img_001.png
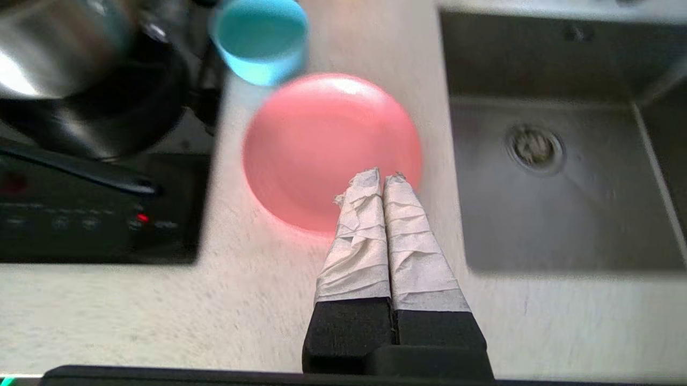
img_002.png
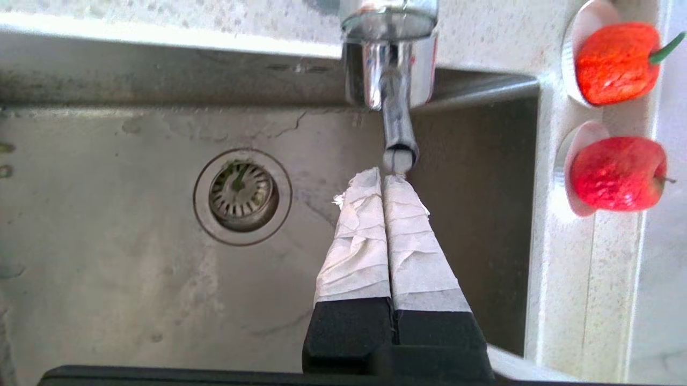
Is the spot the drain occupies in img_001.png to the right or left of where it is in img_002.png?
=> right
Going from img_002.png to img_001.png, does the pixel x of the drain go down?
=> no
